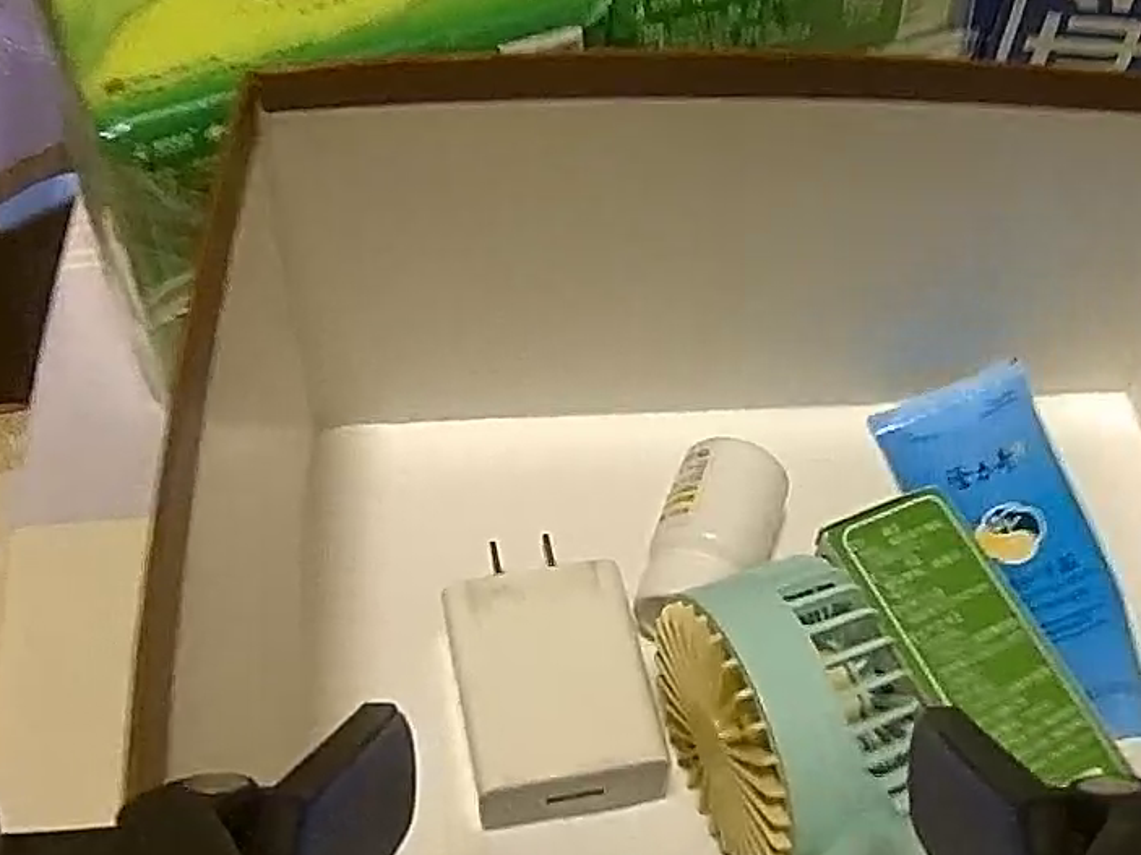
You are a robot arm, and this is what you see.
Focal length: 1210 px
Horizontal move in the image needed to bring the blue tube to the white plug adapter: left.
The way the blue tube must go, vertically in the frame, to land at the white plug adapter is down.
